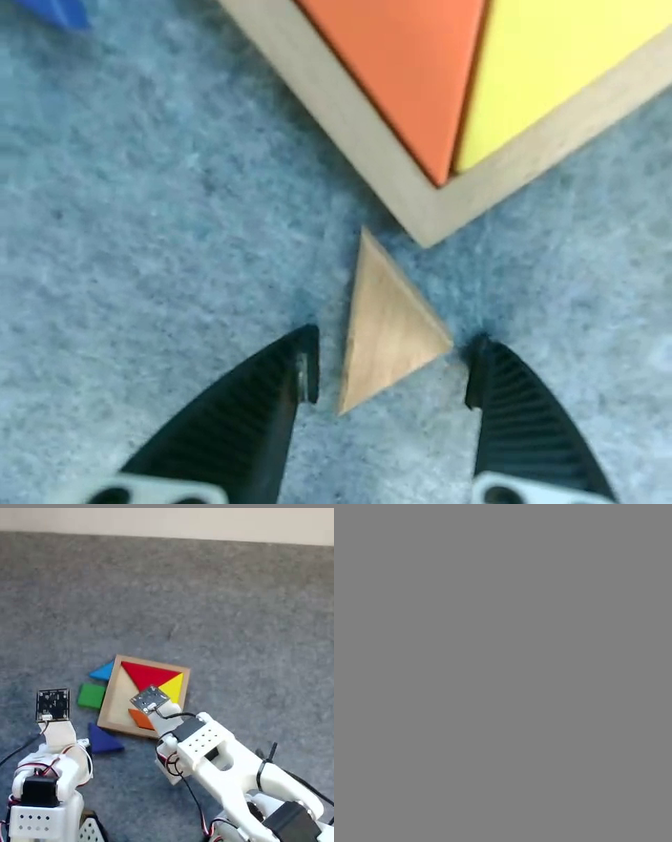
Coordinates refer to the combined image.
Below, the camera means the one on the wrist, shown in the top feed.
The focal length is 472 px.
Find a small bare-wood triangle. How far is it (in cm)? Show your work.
Position in the image: (389, 320)
Endpoints: (348, 320), (447, 332)
Span in the image = sqrt((447 - 348)**2 + (332 - 320)**2) = 100 px
Real span ~ 2.3 cm
Depth = focal length * real span / span in the image = 472 * 2.3 / 100 = 10.9 cm
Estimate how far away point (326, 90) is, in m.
0.084
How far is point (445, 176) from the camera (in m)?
0.089
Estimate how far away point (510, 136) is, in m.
0.085
